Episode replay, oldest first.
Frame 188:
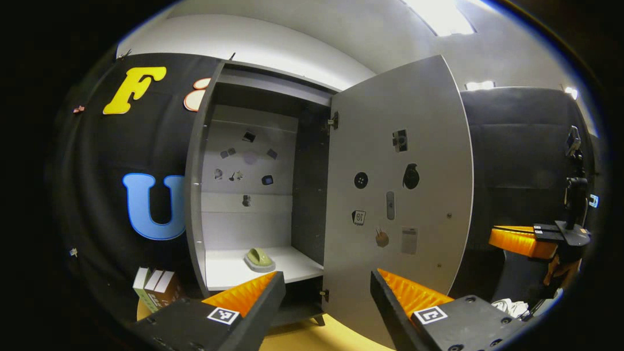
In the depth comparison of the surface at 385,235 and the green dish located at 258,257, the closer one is the surface at 385,235.
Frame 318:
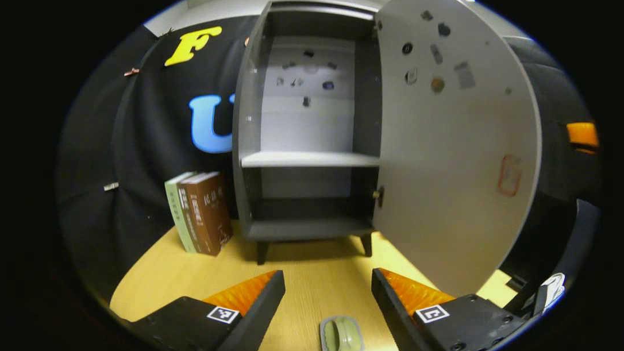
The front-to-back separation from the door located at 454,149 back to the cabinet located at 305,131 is four hundred eighty millimetres.
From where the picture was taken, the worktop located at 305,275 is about four hundred twenty-eight millimetres away.
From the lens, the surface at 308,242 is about five hundred ninety-eight millimetres away.
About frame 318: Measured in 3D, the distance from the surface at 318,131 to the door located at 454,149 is five hundred forty millimetres.
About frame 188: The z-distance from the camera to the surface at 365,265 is three hundred fifty-seven millimetres.
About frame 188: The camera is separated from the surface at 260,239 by six hundred seventy-two millimetres.
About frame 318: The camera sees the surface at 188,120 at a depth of six hundred ninety-seven millimetres.
